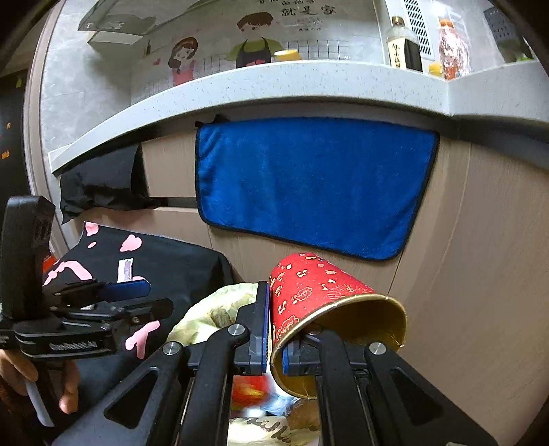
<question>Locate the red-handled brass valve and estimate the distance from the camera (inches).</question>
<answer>No red-handled brass valve in view, so I can't say.</answer>
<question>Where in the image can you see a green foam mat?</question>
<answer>I can't spot any green foam mat.</answer>
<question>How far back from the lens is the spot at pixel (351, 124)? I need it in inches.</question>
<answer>9.6 inches</answer>
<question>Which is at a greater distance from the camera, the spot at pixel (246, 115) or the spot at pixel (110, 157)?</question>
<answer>the spot at pixel (110, 157)</answer>
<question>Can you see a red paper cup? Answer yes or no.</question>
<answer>yes</answer>
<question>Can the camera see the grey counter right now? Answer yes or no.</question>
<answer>yes</answer>
